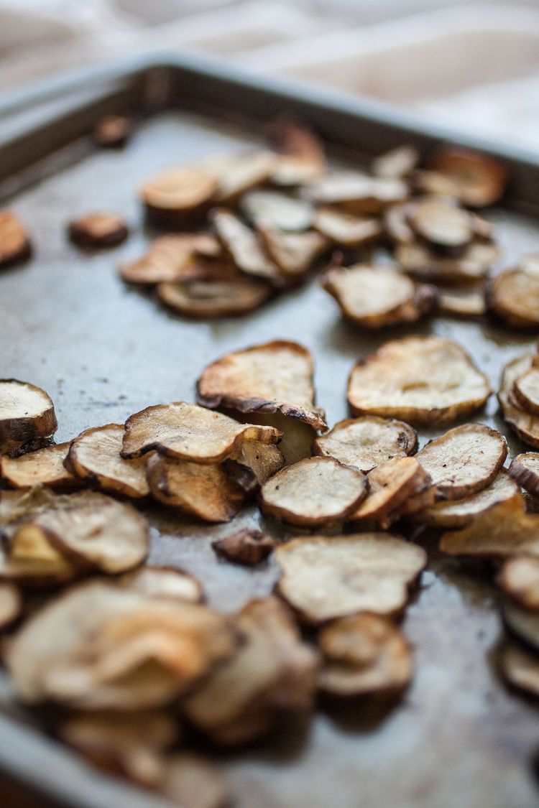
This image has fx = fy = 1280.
Can you tell me whether the curled chip at (x=116, y=648) or the golden brown chip at (x=190, y=434) is closer to the camera?
a: the curled chip
b: the golden brown chip

a: the curled chip

Estimate the real-world distance between the curled chip at (x=116, y=648) and the small round chip at (x=417, y=381).
a: 15 centimetres
b: 24 centimetres

a: 15 centimetres

If I'm looking through this camera, how far away is point (x=172, y=326)?
a: 42 centimetres
b: 77 centimetres

a: 42 centimetres

Please give distance of the golden brown chip at (x=190, y=434) from the thin sliced chip at (x=348, y=574).
a: 9 centimetres
b: 4 centimetres
c: 6 centimetres
d: 3 centimetres

c: 6 centimetres

How far back from the lens is the thin sliced chip at (x=348, y=574)?
a: 8 centimetres
b: 62 centimetres
c: 32 centimetres
d: 16 centimetres

c: 32 centimetres

Determine the additional camera distance of the small round chip at (x=417, y=381) over point (x=213, y=628).
a: 6 centimetres
b: 11 centimetres

b: 11 centimetres

What depth would a depth sensor at the camera report for point (x=210, y=457)?
a: 64 centimetres
b: 121 centimetres
c: 18 centimetres
d: 34 centimetres

d: 34 centimetres

